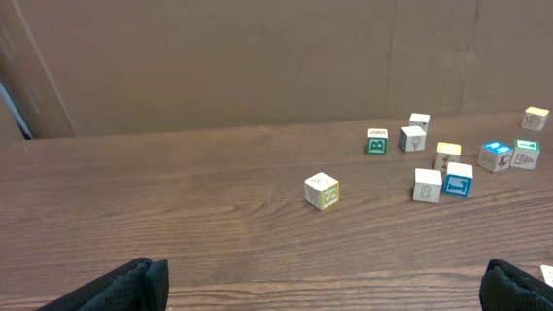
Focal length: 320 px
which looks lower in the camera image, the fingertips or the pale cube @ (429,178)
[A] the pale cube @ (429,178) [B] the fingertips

B

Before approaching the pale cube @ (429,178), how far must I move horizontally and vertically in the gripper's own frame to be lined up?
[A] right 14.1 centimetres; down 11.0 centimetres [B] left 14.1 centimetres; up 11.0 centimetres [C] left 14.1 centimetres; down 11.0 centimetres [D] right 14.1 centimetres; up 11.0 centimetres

A

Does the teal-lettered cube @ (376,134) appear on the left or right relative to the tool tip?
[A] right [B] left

A

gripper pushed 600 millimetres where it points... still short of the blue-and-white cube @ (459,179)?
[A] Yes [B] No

B

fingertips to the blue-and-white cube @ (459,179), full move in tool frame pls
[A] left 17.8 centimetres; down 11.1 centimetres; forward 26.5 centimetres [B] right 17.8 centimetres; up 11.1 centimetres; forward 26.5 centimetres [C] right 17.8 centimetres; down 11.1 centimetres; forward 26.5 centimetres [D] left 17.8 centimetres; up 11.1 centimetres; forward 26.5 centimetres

C

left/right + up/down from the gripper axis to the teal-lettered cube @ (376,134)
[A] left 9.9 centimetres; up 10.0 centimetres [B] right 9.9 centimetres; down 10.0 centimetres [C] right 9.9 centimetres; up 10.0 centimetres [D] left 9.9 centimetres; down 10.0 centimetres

B

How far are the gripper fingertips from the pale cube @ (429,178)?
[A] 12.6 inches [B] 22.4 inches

A

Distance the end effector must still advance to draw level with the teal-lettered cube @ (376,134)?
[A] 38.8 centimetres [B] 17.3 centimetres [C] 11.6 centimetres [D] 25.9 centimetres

A

